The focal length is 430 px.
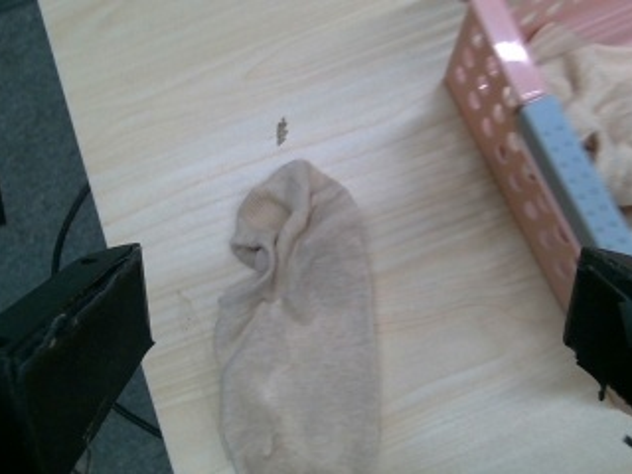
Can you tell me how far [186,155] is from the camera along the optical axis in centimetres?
23.9

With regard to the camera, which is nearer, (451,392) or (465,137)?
(451,392)

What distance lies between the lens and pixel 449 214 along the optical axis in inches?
8.77

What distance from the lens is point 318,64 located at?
0.795 feet

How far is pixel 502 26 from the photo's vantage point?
14.9 centimetres

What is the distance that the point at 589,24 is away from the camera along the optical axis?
228 millimetres

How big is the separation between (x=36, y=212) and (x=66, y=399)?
101.8cm

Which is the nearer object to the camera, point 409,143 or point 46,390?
point 46,390

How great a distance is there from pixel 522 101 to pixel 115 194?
0.673 feet

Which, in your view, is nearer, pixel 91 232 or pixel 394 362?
pixel 394 362

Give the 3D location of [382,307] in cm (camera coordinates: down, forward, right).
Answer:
(3.6, 21.8, 3.4)

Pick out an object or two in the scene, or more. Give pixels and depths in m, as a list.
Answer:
- grey-blue handle [581,186]: 0.138 m
- beige sock [305,316]: 0.219 m

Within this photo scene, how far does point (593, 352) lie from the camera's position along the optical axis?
83 millimetres

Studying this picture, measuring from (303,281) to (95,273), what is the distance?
14.9cm

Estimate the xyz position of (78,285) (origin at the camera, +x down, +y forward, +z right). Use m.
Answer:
(0.008, 0.073, -0.041)

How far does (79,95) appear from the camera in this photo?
250 mm

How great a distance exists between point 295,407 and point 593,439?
143 millimetres

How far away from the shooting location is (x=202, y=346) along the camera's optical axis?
8.68 inches
